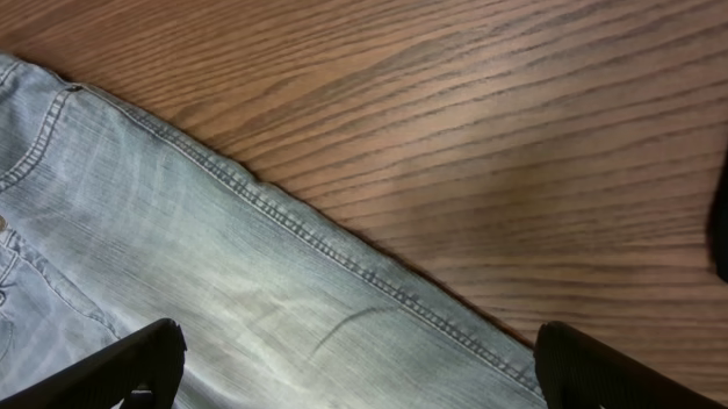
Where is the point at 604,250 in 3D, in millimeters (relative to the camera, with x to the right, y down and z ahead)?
(122, 23, 191)

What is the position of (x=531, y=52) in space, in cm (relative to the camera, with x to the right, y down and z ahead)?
(8.3, -7.5, 18.6)

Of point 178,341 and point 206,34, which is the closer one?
point 178,341

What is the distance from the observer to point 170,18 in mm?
248

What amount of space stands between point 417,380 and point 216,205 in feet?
0.579

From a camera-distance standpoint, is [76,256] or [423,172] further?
[76,256]

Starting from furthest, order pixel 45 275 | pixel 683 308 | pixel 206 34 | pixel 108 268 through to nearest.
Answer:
1. pixel 45 275
2. pixel 108 268
3. pixel 206 34
4. pixel 683 308

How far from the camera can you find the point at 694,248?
0.179m

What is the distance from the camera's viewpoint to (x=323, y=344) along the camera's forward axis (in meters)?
0.252

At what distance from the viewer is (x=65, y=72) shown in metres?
0.284

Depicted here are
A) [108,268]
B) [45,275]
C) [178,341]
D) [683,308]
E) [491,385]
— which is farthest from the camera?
[45,275]

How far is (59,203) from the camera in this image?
1.019 ft

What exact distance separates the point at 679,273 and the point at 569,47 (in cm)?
12.2

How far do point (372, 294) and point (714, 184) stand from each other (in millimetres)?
179

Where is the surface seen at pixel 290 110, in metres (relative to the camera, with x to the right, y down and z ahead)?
(-0.045, -0.058, 0.232)

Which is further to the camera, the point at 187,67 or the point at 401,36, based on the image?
the point at 187,67

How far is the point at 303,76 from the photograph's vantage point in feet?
0.740

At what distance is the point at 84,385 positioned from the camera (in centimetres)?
6.2

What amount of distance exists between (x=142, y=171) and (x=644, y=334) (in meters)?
0.332

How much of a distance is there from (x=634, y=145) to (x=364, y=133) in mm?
136

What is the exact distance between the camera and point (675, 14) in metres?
0.166

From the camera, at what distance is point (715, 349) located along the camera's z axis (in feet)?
0.602

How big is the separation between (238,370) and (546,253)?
0.745 feet
